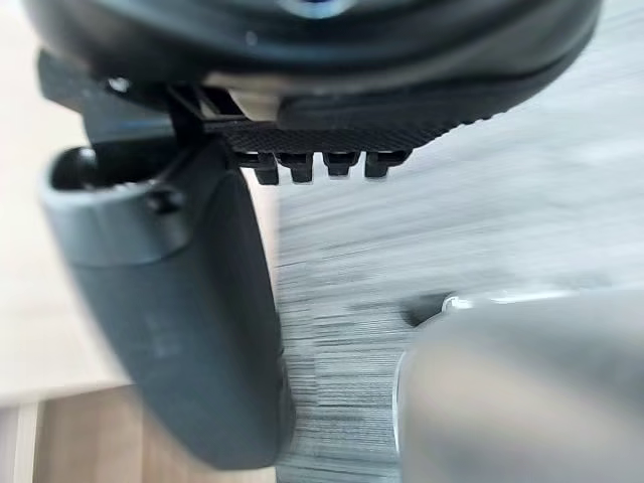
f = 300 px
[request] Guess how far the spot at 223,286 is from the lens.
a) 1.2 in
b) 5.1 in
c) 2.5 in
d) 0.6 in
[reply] c
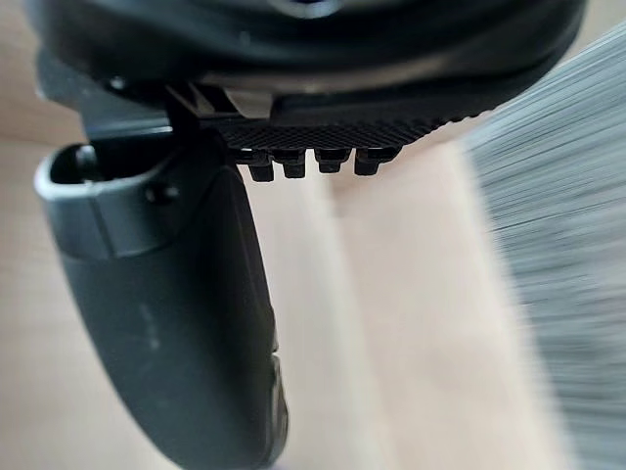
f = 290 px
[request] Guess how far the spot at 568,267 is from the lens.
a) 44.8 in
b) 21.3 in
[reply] b
